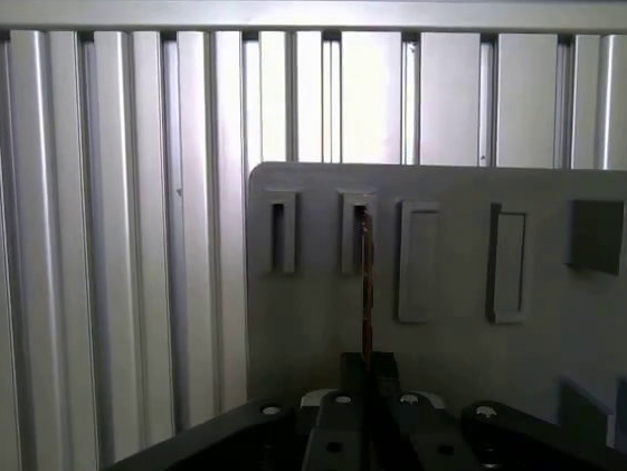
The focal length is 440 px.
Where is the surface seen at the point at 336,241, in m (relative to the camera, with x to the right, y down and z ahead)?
(0.011, 0.003, 0.213)

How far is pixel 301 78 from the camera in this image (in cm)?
21.7

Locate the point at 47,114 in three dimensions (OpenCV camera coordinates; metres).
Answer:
(-0.131, -0.059, 0.219)

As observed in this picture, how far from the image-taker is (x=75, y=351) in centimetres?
22.9

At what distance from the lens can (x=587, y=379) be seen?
0.221 metres

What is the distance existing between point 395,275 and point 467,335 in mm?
49

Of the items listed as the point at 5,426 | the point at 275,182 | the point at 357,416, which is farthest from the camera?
the point at 5,426

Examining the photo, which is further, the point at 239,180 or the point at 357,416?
the point at 239,180

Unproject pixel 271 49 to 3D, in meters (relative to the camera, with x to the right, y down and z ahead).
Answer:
(-0.021, -0.091, 0.216)

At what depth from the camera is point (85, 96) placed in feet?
0.723

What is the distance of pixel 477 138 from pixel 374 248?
3.03 inches

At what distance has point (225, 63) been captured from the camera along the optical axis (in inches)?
8.52

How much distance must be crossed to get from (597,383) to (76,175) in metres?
0.284

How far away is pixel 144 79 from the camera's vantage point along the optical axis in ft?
0.714

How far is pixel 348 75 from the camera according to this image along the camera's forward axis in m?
0.216

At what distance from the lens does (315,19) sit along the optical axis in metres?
0.214

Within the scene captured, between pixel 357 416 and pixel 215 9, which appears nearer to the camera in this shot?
pixel 357 416

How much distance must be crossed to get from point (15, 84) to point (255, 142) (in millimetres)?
120

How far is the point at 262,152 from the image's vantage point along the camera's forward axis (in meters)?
0.220

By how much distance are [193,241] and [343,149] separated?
0.088 meters

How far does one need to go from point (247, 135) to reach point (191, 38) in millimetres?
54

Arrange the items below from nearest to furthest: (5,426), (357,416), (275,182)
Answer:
(357,416) → (275,182) → (5,426)

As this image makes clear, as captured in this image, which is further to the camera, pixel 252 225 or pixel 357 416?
pixel 252 225
